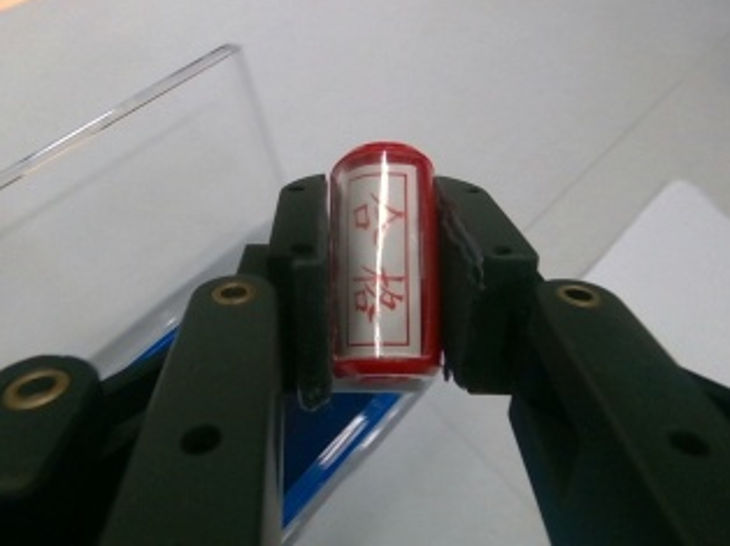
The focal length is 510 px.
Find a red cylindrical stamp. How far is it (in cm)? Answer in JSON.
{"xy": [382, 207], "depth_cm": 10.1}
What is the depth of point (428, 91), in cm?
29.5
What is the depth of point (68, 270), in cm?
22.1
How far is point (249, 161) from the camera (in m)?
0.259
